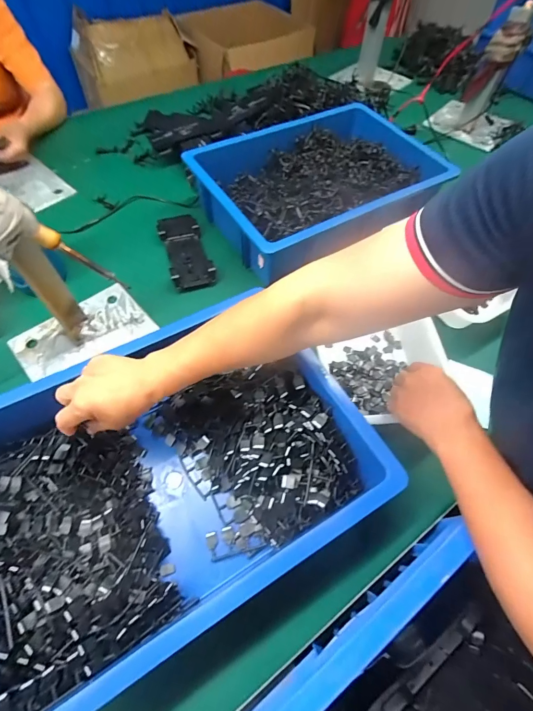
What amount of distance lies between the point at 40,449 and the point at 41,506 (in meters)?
0.066

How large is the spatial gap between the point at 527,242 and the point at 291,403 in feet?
0.999

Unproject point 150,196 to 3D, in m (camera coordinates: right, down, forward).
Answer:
(-0.262, -0.358, 0.767)

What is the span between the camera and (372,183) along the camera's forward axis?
0.643m

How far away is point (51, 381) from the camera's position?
1.310 feet

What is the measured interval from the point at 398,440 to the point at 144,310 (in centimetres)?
46.7

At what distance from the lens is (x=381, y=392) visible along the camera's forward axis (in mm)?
526

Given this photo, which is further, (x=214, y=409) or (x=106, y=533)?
(x=214, y=409)

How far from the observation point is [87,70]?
6.356 ft

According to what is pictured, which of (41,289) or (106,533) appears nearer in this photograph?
(106,533)

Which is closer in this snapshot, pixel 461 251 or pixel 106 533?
pixel 461 251

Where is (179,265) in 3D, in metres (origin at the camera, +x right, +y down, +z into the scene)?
(-0.165, -0.170, 0.644)

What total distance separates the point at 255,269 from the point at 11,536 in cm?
51.4

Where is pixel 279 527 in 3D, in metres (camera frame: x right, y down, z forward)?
(0.015, 0.199, 0.393)

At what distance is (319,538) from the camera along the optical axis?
0.335m

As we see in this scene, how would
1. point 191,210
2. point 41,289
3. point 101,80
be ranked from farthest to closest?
point 101,80
point 191,210
point 41,289

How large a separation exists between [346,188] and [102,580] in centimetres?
68.6

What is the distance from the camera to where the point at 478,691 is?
36.7 centimetres

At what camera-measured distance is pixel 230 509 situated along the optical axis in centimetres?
43.4

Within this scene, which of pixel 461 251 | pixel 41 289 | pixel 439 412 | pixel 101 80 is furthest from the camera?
pixel 101 80

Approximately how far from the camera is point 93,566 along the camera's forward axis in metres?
0.355

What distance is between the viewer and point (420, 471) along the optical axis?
18.85 inches

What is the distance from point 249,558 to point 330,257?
1.159 feet
